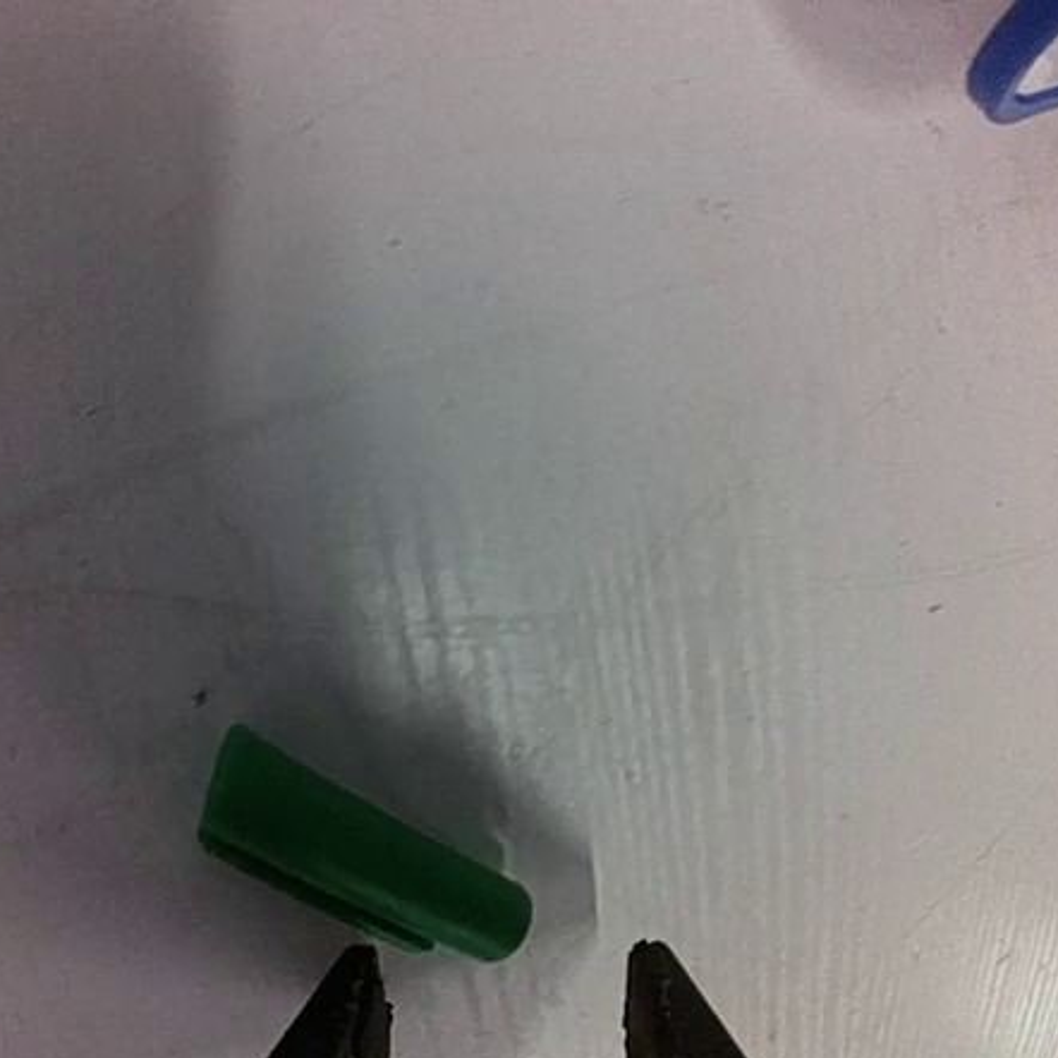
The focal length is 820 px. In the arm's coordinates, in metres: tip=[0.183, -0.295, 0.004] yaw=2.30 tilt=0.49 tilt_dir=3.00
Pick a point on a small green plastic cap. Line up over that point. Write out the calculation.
Small green plastic cap: pixel (357, 848)
Spot straight below the gripper: (514, 966)
Error right in the picture ~ -0.018 m
Error up in the picture ~ 0.022 m
Picture right, in the arm's axes = (cos(yaw), sin(yaw)) = (cos(2.30), sin(2.30)) = (-0.666, 0.746)
Picture up, in the arm's axes = (-sin(yaw), cos(yaw)) = (-0.746, -0.666)
Move = error right * picture right + error up * picture up = -0.018 * (-0.666, 0.746) + 0.022 * (-0.746, -0.666) = (-0.004, -0.028) m
Goal = tip + move = (0.183, -0.295) + (-0.004, -0.028) = (0.179, -0.323) m
Distance to move = sqrt((-0.004)**2 + (-0.028)**2) = 0.028 m
Lined up before moving (within 0.02 m)? 0.028 >= 0.02, so no
